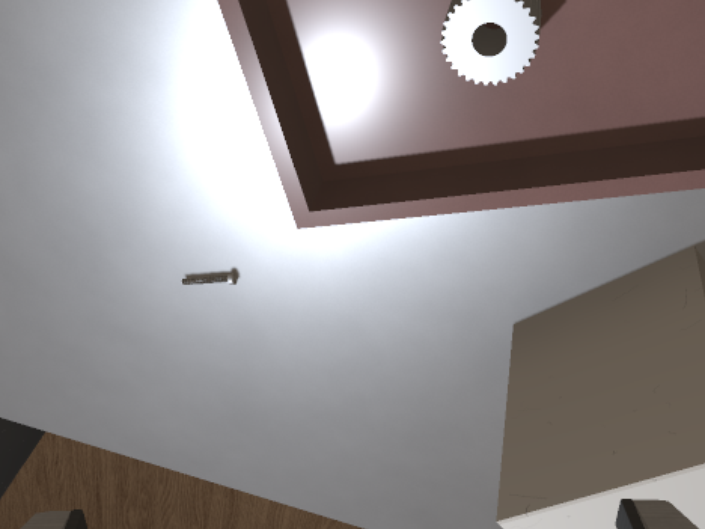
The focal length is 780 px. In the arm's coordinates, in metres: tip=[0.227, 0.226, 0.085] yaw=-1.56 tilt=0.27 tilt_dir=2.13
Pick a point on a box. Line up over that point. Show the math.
Box: at (659, 428)
Where the gripper would land: (451, 122)
Gap right in the image ~ 0.075 m
Gap up in the image ~ -0.055 m
Image right, in the arm's axes = (cos(yaw), sin(yaw)) = (cos(-1.56), sin(-1.56)) = (0.011, -1.000)
Image up, in the arm's axes = (-sin(yaw), cos(yaw)) = (1.000, 0.011)
Move = gap right * image right + gap up * image up = 0.075 * (0.011, -1.000) + (-0.055) * (1.000, 0.011) = (-0.054, -0.076) m
Goal = tip + move = (0.227, 0.226) + (-0.054, -0.076) = (0.173, 0.150) m
Length of the move = sqrt((-0.054)**2 + (-0.076)**2) = 0.093 m
Lined up before moving (within 0.02 m)? 0.093 >= 0.02, so no
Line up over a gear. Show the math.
Gear: at (491, 44)
Where the gripper would land: (451, 122)
Gap right in the image ~ 0.011 m
Gap up in the image ~ 0.034 m
Image right, in the arm's axes = (cos(yaw), sin(yaw)) = (cos(-1.56), sin(-1.56)) = (0.011, -1.000)
Image up, in the arm's axes = (-sin(yaw), cos(yaw)) = (1.000, 0.011)
Move = gap right * image right + gap up * image up = 0.011 * (0.011, -1.000) + 0.034 * (1.000, 0.011) = (0.034, -0.011) m
Goal = tip + move = (0.227, 0.226) + (0.034, -0.011) = (0.261, 0.215) m
Length of the move = sqrt(0.034**2 + (-0.011)**2) = 0.036 m
Lined up before moving (within 0.02 m)? 0.036 >= 0.02, so no
